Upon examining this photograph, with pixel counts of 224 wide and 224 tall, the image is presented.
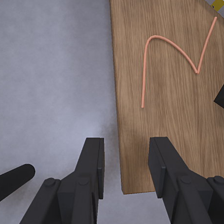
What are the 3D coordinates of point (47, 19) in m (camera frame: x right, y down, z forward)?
(-0.384, -0.553, 1.095)

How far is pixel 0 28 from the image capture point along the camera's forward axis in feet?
3.495

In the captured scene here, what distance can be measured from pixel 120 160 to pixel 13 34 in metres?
1.096

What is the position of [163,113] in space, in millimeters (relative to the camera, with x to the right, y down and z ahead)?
(91, 3, 322)

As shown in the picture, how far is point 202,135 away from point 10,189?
72.1cm

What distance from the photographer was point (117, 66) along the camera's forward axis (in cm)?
32.4

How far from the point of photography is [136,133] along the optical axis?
314 millimetres

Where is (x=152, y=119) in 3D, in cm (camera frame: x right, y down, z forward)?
(7.1, 1.2, 31.9)

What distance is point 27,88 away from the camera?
3.417 ft

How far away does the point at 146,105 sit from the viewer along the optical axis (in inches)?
12.63

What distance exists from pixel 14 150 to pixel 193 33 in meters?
1.015

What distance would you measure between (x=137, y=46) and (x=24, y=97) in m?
0.889

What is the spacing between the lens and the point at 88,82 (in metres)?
1.075

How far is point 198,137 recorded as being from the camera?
323 mm

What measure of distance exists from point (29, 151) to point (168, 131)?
35.45 inches

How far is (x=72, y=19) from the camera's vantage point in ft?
3.638

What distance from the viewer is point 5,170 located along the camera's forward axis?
0.984 metres
